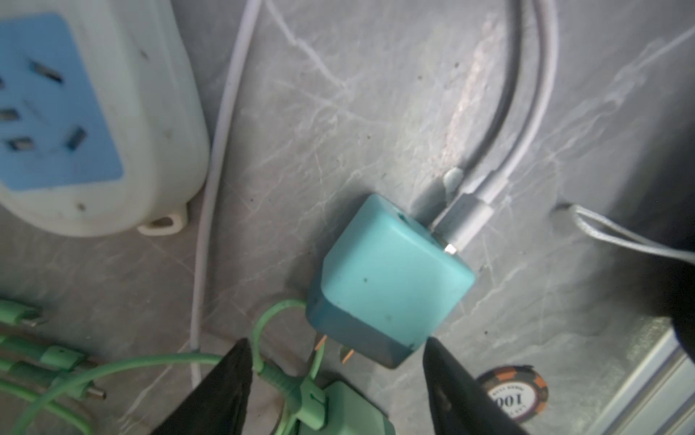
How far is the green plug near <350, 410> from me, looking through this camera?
About 0.112m.

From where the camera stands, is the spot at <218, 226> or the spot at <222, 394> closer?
The spot at <222, 394>.

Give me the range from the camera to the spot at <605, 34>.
About 0.076m.

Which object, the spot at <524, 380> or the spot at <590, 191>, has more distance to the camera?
The spot at <524, 380>.

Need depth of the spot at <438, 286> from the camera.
About 0.077m.

